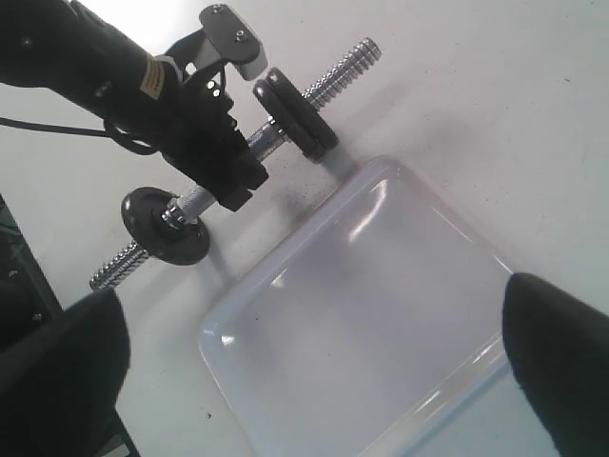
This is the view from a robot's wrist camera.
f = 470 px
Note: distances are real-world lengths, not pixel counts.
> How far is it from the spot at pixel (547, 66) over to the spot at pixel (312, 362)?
The distance is about 33.9 centimeters.
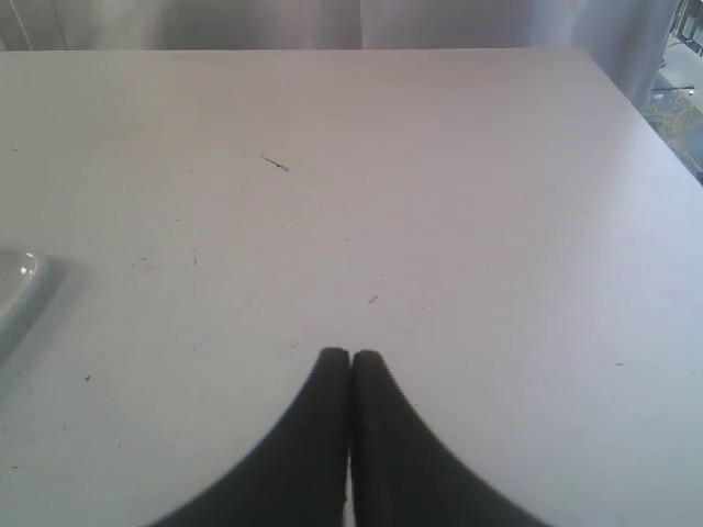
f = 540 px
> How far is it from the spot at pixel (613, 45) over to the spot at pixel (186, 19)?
The distance is about 57.1 centimeters.
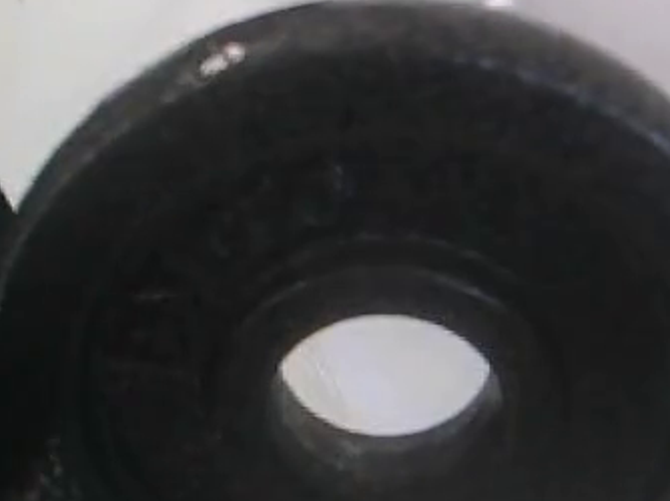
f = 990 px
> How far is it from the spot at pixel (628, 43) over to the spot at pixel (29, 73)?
The distance is about 26.0 centimeters.
